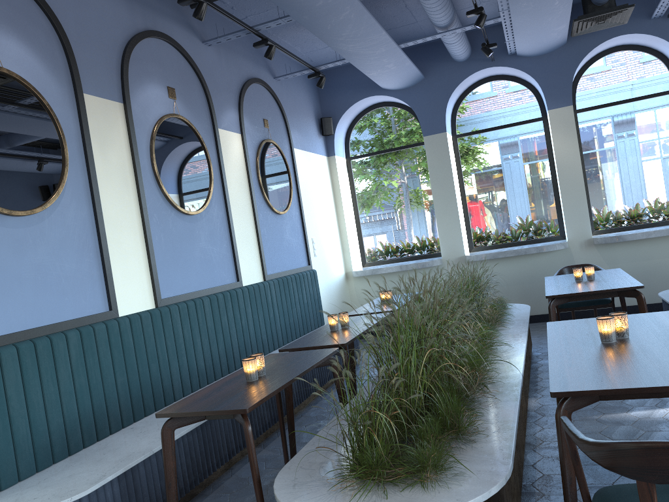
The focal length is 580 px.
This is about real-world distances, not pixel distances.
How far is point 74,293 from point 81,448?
92 cm

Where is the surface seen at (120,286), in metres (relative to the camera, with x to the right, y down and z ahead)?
(-1.47, 0.24, 3.98)

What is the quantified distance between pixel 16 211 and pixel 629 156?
23.4ft

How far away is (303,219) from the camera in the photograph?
713cm

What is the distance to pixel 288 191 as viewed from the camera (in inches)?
270

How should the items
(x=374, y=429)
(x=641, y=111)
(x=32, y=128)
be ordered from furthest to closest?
(x=641, y=111) > (x=32, y=128) > (x=374, y=429)

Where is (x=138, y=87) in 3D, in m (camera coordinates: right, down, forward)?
(-1.52, -1.26, 4.47)

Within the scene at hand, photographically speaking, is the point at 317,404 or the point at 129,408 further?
the point at 317,404

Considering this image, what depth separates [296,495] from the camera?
88.3 inches

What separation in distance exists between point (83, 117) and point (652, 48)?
22.6 feet

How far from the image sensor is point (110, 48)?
167 inches

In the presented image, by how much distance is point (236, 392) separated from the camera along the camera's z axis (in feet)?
9.51

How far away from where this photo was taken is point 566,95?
728cm

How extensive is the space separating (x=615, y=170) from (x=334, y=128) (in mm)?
3815

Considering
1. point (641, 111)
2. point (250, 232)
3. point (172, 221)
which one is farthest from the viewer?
point (641, 111)

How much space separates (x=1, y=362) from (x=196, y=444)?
4.04 feet

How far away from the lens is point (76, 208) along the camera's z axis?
3.70 m

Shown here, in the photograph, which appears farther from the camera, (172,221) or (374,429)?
(172,221)

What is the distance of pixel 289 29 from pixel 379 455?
5.49m

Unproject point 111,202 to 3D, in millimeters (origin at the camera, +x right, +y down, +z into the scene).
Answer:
(-1546, -333, 4016)

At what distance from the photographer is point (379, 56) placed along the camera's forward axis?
6397 mm

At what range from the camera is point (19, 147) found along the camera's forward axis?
3344 millimetres

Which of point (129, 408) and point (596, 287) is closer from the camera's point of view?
point (129, 408)
